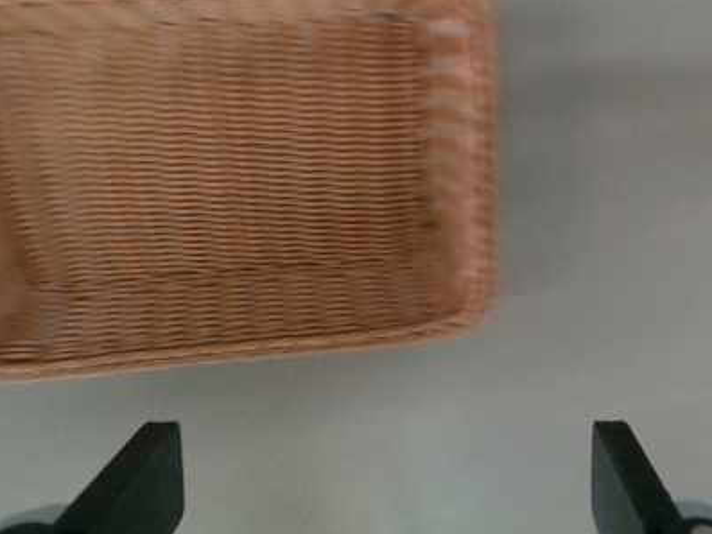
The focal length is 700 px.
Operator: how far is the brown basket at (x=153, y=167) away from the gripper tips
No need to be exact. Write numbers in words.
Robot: Thirty-four centimetres
